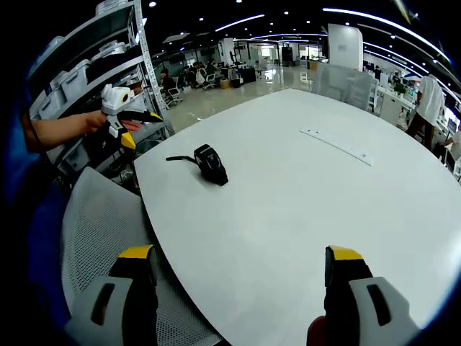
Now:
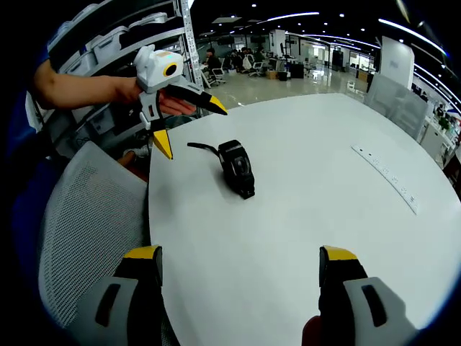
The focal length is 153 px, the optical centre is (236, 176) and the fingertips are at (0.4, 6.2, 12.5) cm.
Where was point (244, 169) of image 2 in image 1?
[216, 163]
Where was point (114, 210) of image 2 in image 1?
[121, 218]
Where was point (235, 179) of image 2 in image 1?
[211, 172]
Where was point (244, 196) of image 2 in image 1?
[221, 183]
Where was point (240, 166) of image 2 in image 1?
[213, 161]
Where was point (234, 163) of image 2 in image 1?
[208, 160]
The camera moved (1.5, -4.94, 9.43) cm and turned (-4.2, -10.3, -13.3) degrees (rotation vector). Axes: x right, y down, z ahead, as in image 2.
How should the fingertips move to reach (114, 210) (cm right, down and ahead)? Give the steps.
Match in image 1: (121, 218)
Lens distortion: large, but it mostly cancels out here
Without the rotation = (121, 218) rotated by (4.2, 10.3, 13.3) degrees = (156, 181)
Disparity in x = 156 - 114 = 42 px
Pixels from centre = 156 - 236 = -80 px
Depth = (focal length · move right - pixels from centre · move ahead) / disparity = (153 · 1.5 - (-80) · 9.43) / 42 = (229.5 - (-754.4)) / 42 = 983.9 / 42 = 23.4 cm
Right of the camera ≈ -25.1 cm
Down from the camera ≈ 6.8 cm
From the fingertips = (right, down, depth) - fingertips = (-25.1, 6.8, 23.4) - (0.4, 6.2, 12.5) = (-25.5, 0.6, 10.9) cm
If I closed now, would that point be between the fingertips? no
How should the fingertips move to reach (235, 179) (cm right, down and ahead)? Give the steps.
Match in image 1: (211, 172)
Lens distortion: small
Without the rotation = (211, 172) rotated by (4.2, 10.3, 13.3) degrees = (241, 158)
Disparity in y = 158 - 179 = -21 px
Pixels from centre = 158 - 176 = -18 px
Depth = (focal length · move down - pixels from centre · move ahead) / disparity = (153 · (-4.94) - (-18) · 9.43) / (-21) = (-755.82 - (-169.74)) / (-21) = -586.08 / (-21) = 27.9 cm
Right of the camera ≈ -0.3 cm
Down from the camera ≈ 0.4 cm
From the fingertips = (right, down, depth) - fingertips = (-0.3, 0.4, 27.9) - (0.4, 6.2, 12.5) = (-0.7, -5.8, 15.4) cm
If I closed now, would that point be between the fingertips? no
